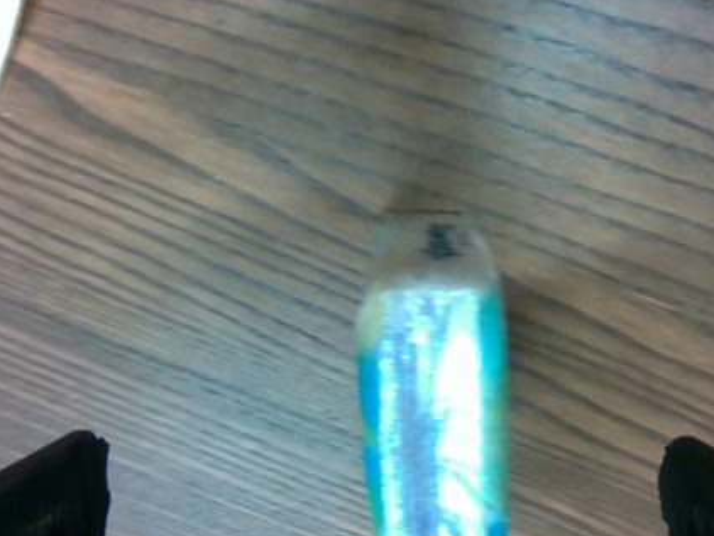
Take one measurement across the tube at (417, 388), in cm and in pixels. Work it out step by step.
Physical size ≈ 2.9 cm
Opposite edges: (359, 388), (508, 388)
Size in pixels = 508 - 359 = 149 px
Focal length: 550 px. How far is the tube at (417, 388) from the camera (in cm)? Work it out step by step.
Depth = focal length × physical size / size in pixels = 550 × 2.9 / 149 = 10.7 cm
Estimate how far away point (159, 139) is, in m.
0.145
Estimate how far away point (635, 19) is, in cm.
13.0
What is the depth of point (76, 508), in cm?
8.6
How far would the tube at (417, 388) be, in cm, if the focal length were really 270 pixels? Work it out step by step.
Depth = focal length × physical size / size in pixels = 270 × 2.9 / 149 = 5.3 cm
